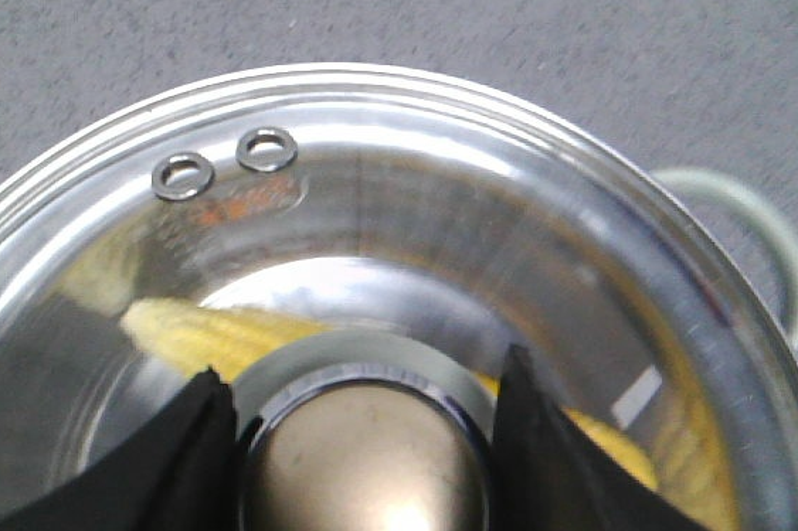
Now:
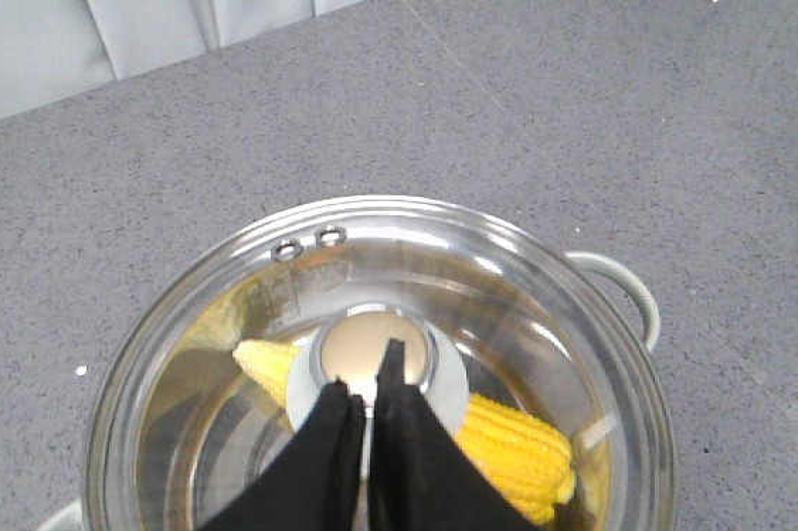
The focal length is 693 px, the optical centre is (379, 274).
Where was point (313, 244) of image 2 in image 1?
[234, 160]
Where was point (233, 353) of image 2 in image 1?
[121, 320]
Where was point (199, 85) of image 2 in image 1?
out of view
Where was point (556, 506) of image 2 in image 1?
out of view
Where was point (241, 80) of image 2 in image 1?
out of view
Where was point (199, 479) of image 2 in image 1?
hidden
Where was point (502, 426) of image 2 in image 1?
hidden
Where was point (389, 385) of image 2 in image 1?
on the gripper
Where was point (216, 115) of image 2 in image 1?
out of view
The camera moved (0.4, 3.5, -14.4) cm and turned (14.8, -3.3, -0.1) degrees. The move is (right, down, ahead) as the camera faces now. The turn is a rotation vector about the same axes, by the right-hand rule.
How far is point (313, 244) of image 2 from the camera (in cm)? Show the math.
In image 1: (234, 160)
Lens distortion: small
With the camera's turn undone = (234, 160) rotated by (-14.8, 3.3, 0.1) degrees = (277, 340)
Disparity in y = 340 − 244 = 96 px
Pixels from centre = 340 − 274 = 66 px
Depth = (focal length × move down − pixels from centre × move ahead) / disparity = (693 × 3.5 − 66 × (-14.4)) / 96 = (2425.5 − (-950.4)) / 96 = 3375.9 / 96 = 35.2 cm
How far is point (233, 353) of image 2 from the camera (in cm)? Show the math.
In image 1: (121, 320)
Lens distortion: small
With the camera's turn undone = (121, 320) rotated by (-14.8, 3.3, 0.1) degrees = (153, 504)
Disparity in y = 504 − 353 = 151 px
Pixels from centre = 504 − 274 = 230 px
Depth = (focal length × move down − pixels from centre × move ahead) / disparity = (693 × 3.5 − 230 × (-14.4)) / 151 = (2425.5 − (-3312)) / 151 = 5737.5 / 151 = 38.0 cm
